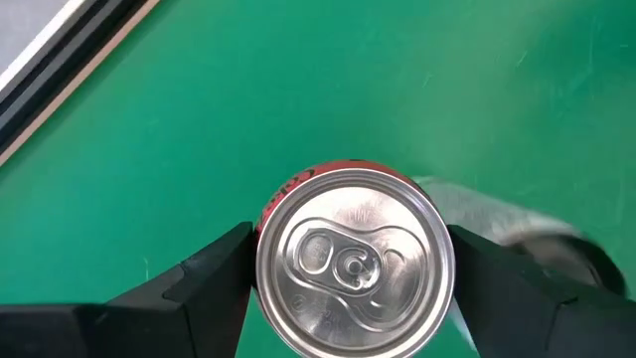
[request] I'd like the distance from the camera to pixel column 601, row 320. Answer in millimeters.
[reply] 53 mm
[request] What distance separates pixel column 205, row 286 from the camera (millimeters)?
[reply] 67 mm
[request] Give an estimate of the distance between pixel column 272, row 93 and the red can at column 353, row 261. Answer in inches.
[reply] 7.9 in
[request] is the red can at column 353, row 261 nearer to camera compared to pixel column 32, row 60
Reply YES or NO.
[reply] YES
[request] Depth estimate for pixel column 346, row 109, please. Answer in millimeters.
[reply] 259 mm
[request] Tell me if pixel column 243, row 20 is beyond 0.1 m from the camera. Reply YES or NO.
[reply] YES
